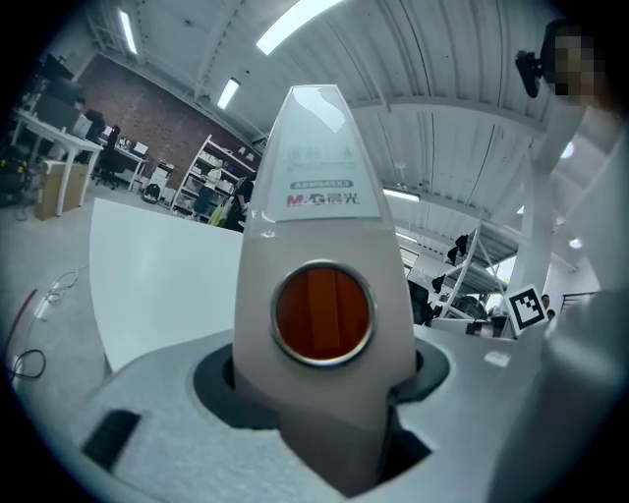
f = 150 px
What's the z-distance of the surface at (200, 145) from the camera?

2.85 m

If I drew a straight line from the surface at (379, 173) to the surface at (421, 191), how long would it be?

0.97 m

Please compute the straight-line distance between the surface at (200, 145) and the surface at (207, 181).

1.10 m

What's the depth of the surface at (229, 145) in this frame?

3.35 m

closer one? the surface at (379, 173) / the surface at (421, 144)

the surface at (421, 144)

